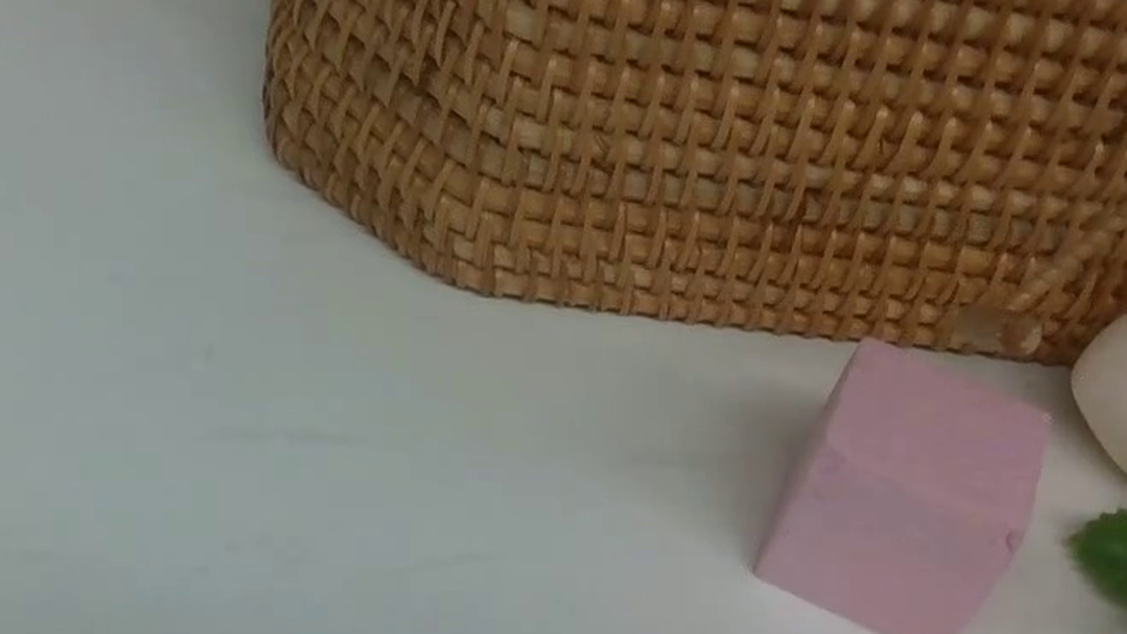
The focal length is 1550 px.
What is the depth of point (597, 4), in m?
0.273
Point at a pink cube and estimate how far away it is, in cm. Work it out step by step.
Location: (902, 492)
Edge pixels: (852, 620), (969, 376)
Size in the image = sqrt((969 - 852)^2 + (620 - 376)^2) = 271 px
True size ≈ 4.6 cm
Distance = focal length * true size / size in the image = 1550 * 4.6 / 271 = 26.3 cm
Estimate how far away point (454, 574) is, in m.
0.257
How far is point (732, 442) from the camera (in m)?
0.293
